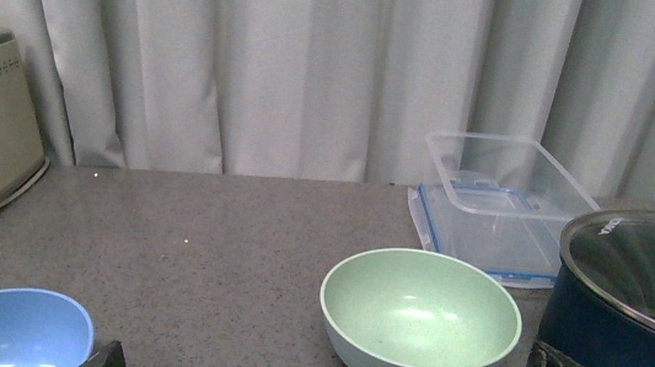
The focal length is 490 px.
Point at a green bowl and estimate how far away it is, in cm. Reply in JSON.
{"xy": [420, 324], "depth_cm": 39.4}
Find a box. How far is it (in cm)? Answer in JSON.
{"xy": [494, 200], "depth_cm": 61.8}
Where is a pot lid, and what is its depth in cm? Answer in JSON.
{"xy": [615, 249], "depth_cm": 36.0}
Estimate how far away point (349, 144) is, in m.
0.641
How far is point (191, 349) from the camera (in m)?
0.381
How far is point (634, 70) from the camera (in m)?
0.559
